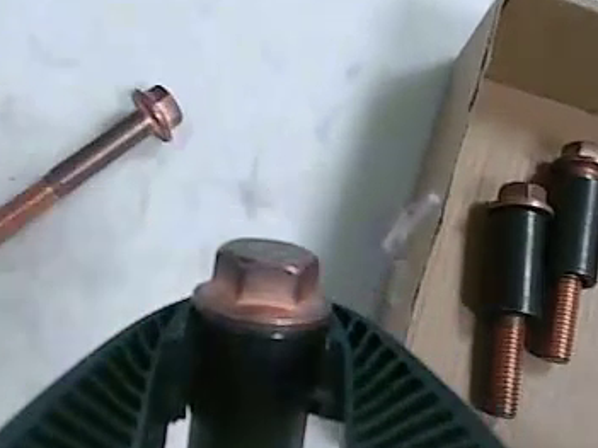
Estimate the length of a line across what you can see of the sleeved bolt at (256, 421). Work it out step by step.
True size ≈ 1.9 cm
Edges: (190, 418), (306, 424)
Size in pixels = √((306 − 190)² + (424 − 418)²) = 116 px
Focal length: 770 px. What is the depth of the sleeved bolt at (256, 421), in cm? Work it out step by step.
Depth = focal length × true size / size in pixels = 770 × 1.9 / 116 = 12.6 cm
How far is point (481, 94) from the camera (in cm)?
27.9
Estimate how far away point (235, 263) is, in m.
0.12
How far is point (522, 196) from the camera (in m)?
0.24
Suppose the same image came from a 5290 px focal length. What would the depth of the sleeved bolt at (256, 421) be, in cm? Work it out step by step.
Depth = focal length × true size / size in pixels = 5290 × 1.9 / 116 = 86.6 cm
